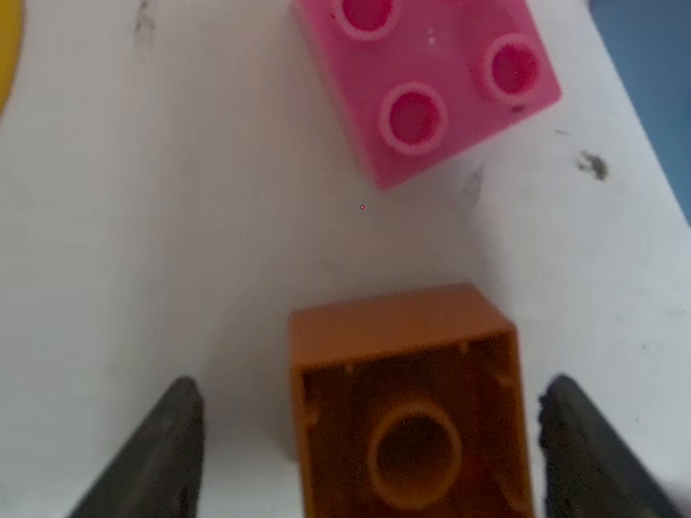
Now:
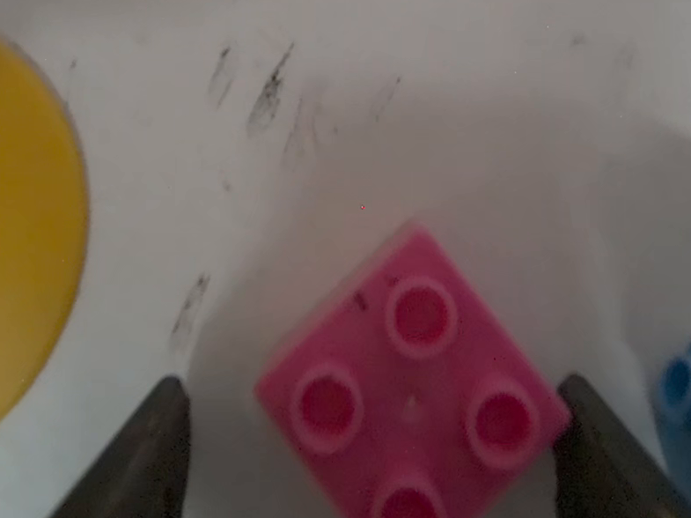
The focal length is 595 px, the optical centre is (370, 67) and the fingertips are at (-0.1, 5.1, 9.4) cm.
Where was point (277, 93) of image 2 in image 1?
out of view
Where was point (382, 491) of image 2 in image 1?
[405, 85]
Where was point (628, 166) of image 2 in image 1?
out of view
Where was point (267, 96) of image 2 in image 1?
out of view
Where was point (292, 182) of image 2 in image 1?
out of view
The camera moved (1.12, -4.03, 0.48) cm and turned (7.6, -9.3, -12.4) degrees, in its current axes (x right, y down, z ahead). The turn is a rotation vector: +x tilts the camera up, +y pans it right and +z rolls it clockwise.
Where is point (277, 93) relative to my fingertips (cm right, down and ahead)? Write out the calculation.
Match in image 1: out of view, so can't triangulate
Estimated depth: about 10.7 cm
Right of the camera = (x - centre x) * depth / focal length = (277 - 370) * 10.7 / 595 = -1.7 cm
Down from the camera = (y - centre y) * depth / focal length = (93 - 67) * 10.7 / 595 = 0.5 cm
Offset = (right, down, depth) - fingertips = (-1.7, 0.5, 10.7) - (-0.1, 5.1, 9.4) = (-1.6, -4.6, 1.3) cm
Between the fingers? no
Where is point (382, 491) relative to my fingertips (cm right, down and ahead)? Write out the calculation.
Match in image 1: (405, 85)
Lens distortion: small, but non-square pixels can throw off triangulation
Estimated depth: about 7.8 cm
Right of the camera: about 0.2 cm
Down from the camera: about 5.2 cm
Offset = (right, down, depth) - fingertips = (0.2, 5.2, 7.8) - (-0.1, 5.1, 9.4) = (0.3, 0.1, -1.6) cm
Between the fingers? yes
